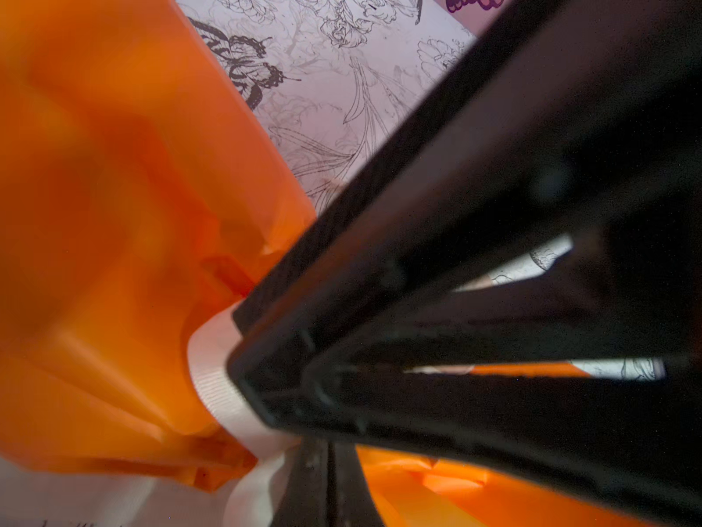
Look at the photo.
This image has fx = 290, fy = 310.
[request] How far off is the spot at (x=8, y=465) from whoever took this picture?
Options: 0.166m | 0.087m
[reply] 0.087m
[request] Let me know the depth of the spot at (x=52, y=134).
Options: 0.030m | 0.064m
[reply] 0.064m
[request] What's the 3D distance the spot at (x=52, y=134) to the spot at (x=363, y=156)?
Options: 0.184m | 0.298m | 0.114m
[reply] 0.184m
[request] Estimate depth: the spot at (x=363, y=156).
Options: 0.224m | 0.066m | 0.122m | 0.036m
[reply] 0.224m
